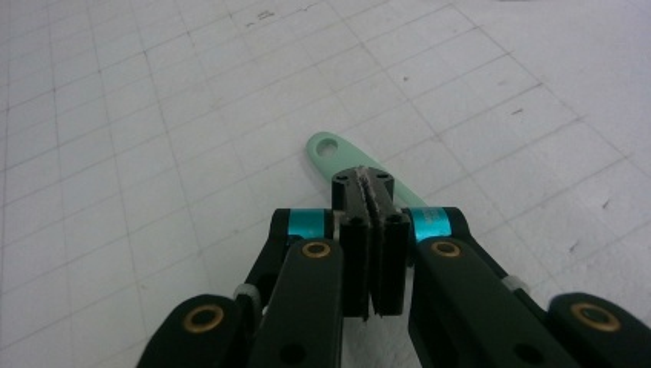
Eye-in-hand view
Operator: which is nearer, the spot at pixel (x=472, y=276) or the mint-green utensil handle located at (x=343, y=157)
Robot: The spot at pixel (x=472, y=276)
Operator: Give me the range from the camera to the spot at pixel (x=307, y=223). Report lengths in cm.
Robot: 7.8 centimeters
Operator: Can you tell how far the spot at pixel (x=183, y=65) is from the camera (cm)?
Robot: 16.1 centimeters
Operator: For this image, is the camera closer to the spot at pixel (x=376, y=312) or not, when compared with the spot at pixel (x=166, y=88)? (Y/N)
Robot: Y
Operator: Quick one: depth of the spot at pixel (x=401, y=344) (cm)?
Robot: 9.5 centimeters
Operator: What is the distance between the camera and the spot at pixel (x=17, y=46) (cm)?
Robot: 18.7 centimeters
